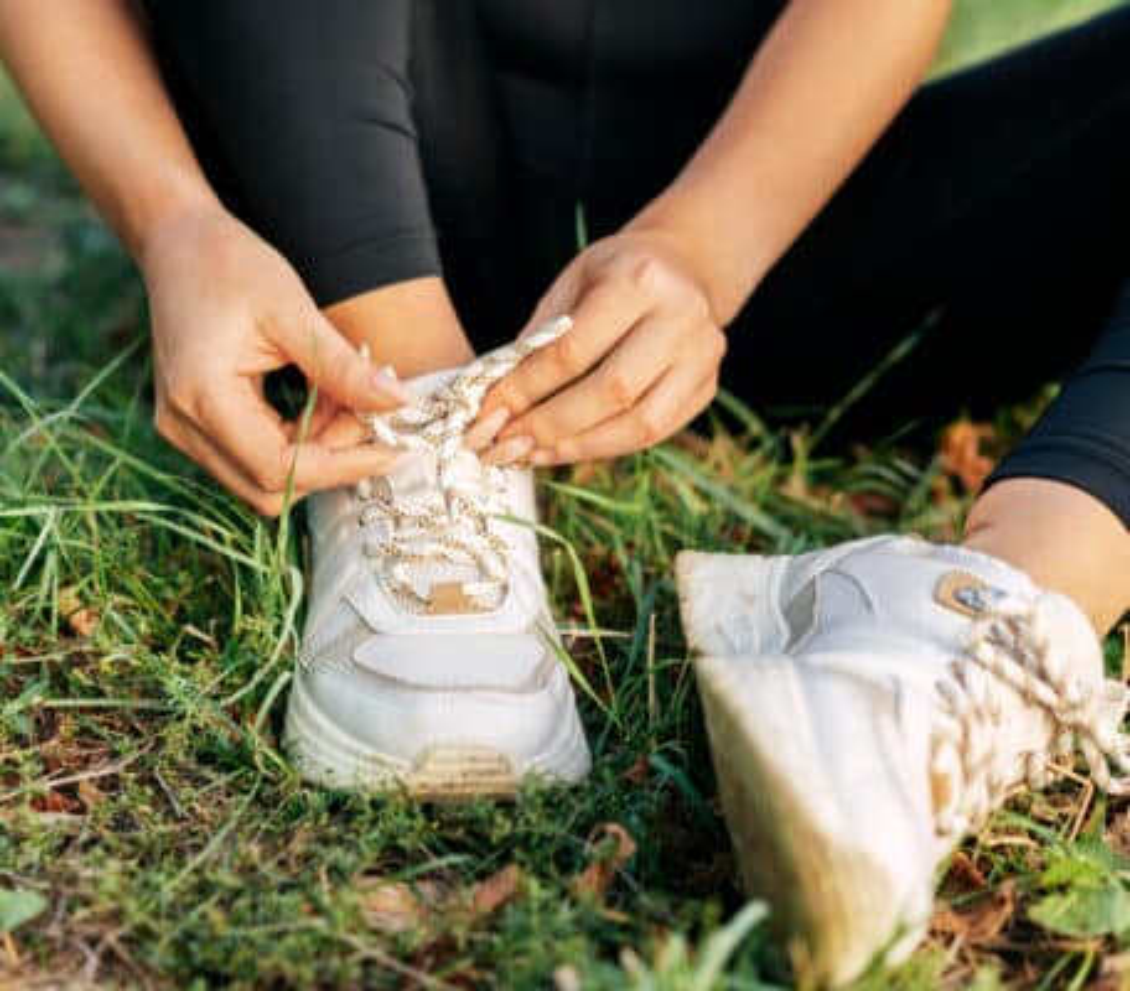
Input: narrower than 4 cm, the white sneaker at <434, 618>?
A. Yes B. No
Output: B. No
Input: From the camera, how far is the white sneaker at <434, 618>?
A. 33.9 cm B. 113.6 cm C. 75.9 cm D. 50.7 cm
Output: C. 75.9 cm
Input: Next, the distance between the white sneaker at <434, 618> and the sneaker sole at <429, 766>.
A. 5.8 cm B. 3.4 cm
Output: A. 5.8 cm
